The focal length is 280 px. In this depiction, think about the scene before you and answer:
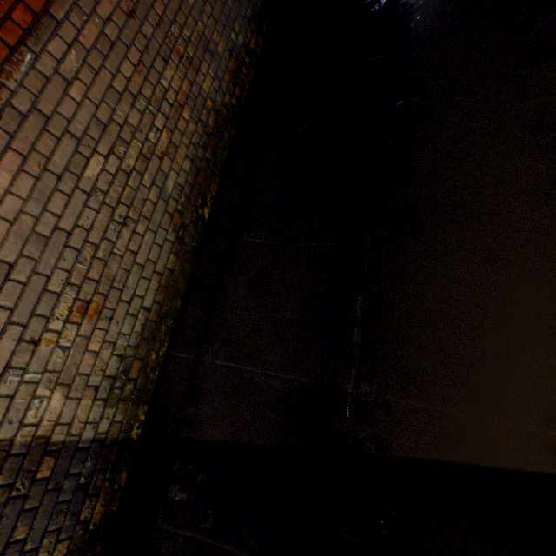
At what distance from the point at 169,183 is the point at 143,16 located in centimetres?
134

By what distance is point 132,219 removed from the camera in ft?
7.27

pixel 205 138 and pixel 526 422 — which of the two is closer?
pixel 526 422

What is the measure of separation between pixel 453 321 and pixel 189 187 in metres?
2.54

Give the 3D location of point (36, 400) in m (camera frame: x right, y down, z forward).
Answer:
(-1.48, 0.75, 1.70)

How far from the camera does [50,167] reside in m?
1.77

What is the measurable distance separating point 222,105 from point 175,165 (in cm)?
107

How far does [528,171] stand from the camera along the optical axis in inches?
83.6

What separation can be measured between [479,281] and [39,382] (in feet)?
9.91

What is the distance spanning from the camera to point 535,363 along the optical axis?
1.71 m

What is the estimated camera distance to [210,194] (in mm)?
2920

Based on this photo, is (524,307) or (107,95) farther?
(107,95)

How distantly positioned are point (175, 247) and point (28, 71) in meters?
1.42

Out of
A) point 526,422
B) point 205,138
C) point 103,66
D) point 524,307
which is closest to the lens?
point 526,422

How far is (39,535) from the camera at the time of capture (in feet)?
5.60

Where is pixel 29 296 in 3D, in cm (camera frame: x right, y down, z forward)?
(-150, 11, 168)

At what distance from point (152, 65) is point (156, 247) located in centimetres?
155

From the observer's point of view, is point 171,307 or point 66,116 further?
point 171,307

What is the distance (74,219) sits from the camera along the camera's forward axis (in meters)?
1.88

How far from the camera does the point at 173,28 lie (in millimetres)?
2559

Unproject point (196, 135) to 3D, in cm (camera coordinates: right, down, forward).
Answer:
(-81, -143, 277)

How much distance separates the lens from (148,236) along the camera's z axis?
7.66 feet

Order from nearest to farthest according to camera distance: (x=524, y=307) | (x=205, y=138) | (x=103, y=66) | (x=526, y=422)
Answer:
(x=526, y=422), (x=524, y=307), (x=103, y=66), (x=205, y=138)
